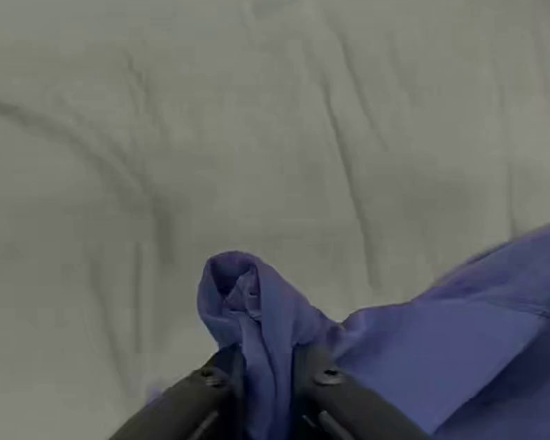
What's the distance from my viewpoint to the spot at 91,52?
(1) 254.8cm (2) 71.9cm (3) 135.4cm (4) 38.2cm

4

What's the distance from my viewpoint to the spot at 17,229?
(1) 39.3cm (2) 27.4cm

2

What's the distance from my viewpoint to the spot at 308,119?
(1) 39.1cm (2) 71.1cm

1

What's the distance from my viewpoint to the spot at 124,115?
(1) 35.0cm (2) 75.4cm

1

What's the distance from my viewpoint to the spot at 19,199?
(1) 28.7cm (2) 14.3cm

1

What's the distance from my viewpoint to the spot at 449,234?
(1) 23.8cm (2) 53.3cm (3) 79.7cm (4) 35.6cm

4

